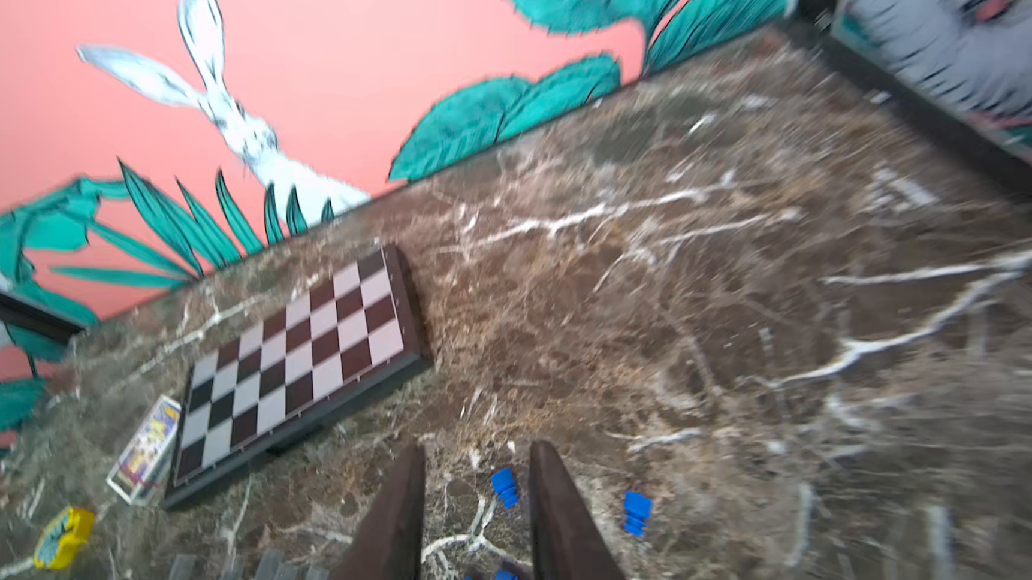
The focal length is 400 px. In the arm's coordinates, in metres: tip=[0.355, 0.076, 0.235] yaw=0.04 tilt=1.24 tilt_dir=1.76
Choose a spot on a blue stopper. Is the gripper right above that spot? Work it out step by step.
Blue stopper: pixel (502, 479)
Where the gripper would land: (616, 566)
Offset right in the image ≈ -0.066 m
Offset up in the image ≈ 0.047 m
Image right, in the arm's axes = (cos(yaw), sin(yaw)) = (cos(0.04), sin(0.04)) = (0.999, 0.040)
Image up, in the arm's axes = (-sin(yaw), cos(yaw)) = (-0.040, 0.999)
Move = offset right × image right + offset up × image up = -0.066 × (0.999, 0.040) + 0.047 × (-0.040, 0.999) = (-0.068, 0.044) m
New position = tip + move = (0.355, 0.076) + (-0.068, 0.044) = (0.287, 0.120) m
Length of the move = √((-0.068)² + 0.044²) = 0.081 m
Lined up (within 0.02 m)? 0.081 ≥ 0.02, so no
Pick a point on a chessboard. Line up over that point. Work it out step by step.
Chessboard: pixel (334, 352)
Where the gripper would land: (616, 566)
Offset right in the image ≈ -0.225 m
Offset up in the image ≈ 0.158 m
Image right, in the arm's axes = (cos(yaw), sin(yaw)) = (cos(0.04), sin(0.04)) = (0.999, 0.040)
Image up, in the arm's axes = (-sin(yaw), cos(yaw)) = (-0.040, 0.999)
Move = offset right × image right + offset up × image up = -0.225 × (0.999, 0.040) + 0.158 × (-0.040, 0.999) = (-0.231, 0.149) m
New position = tip + move = (0.355, 0.076) + (-0.231, 0.149) = (0.124, 0.225) m
Length of the move = √((-0.231)² + 0.149²) = 0.275 m
Lined up before the move (within 0.02 m)? 0.275 ≥ 0.02, so no
